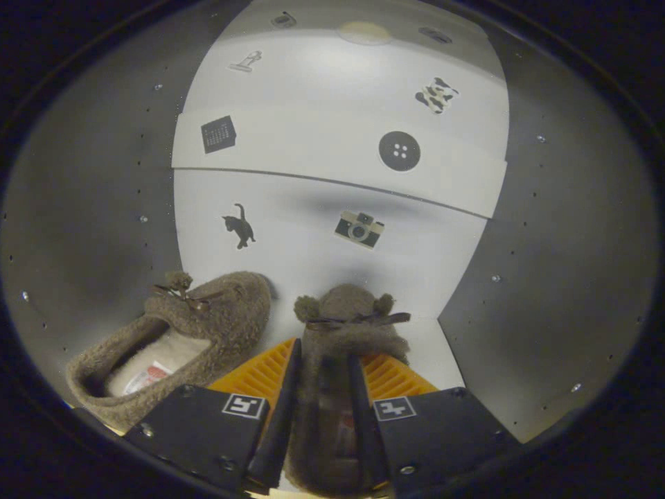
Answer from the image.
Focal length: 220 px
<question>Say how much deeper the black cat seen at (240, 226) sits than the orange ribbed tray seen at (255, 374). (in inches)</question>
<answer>4 inches.</answer>
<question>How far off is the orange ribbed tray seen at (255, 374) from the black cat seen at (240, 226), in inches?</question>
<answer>6 inches.</answer>
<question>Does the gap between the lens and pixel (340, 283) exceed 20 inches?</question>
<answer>No.</answer>
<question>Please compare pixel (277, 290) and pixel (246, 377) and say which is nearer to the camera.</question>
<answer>Pixel (246, 377).</answer>
